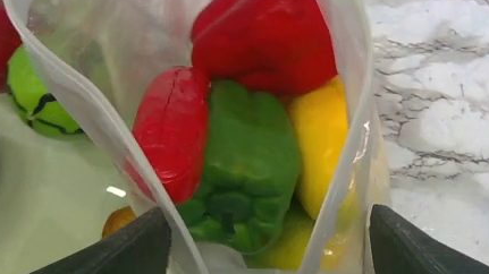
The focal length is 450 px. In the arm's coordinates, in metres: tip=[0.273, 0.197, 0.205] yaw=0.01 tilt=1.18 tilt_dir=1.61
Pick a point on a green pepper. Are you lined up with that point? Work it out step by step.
Green pepper: at (252, 210)
Going straight down, the gripper lands at: (301, 262)
Error right in the image ≈ -0.015 m
Error up in the image ≈ 0.014 m
Image right, in the arm's axes = (cos(yaw), sin(yaw)) = (cos(0.01), sin(0.01)) = (1.000, 0.010)
Image up, in the arm's axes = (-sin(yaw), cos(yaw)) = (-0.010, 1.000)
Move = error right · image right + error up · image up = -0.015 · (1.000, 0.010) + 0.014 · (-0.010, 1.000) = (-0.015, 0.014) m
New position = tip + move = (0.273, 0.197) + (-0.015, 0.014) = (0.258, 0.211) m
Distance to move = √((-0.015)² + 0.014²) = 0.021 m
Lined up (within 0.02 m)? 0.021 ≥ 0.02, so no
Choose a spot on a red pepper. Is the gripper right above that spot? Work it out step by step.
Red pepper: at (262, 36)
Going straight down, the gripper lands at: (301, 262)
Error right in the image ≈ -0.008 m
Error up in the image ≈ 0.096 m
Image right, in the arm's axes = (cos(yaw), sin(yaw)) = (cos(0.01), sin(0.01)) = (1.000, 0.010)
Image up, in the arm's axes = (-sin(yaw), cos(yaw)) = (-0.010, 1.000)
Move = error right · image right + error up · image up = -0.008 · (1.000, 0.010) + 0.096 · (-0.010, 1.000) = (-0.009, 0.096) m
New position = tip + move = (0.273, 0.197) + (-0.009, 0.096) = (0.264, 0.293) m
Distance to move = √((-0.009)² + 0.096²) = 0.096 m
Lined up (within 0.02 m)? 0.096 ≥ 0.02, so no
